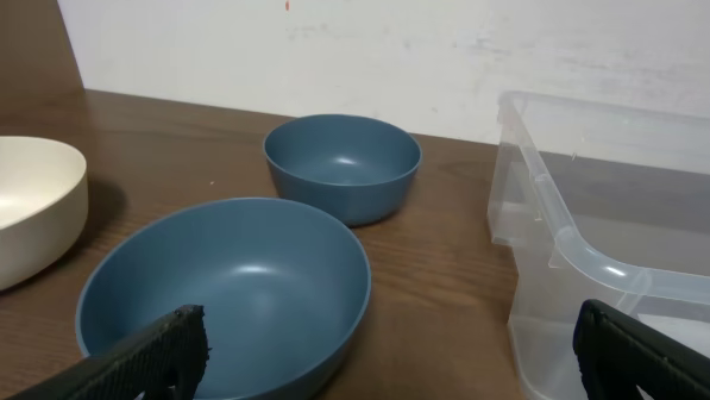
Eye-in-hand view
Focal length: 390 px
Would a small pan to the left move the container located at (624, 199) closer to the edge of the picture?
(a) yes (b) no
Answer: a
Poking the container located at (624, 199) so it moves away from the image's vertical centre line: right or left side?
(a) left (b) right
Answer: a
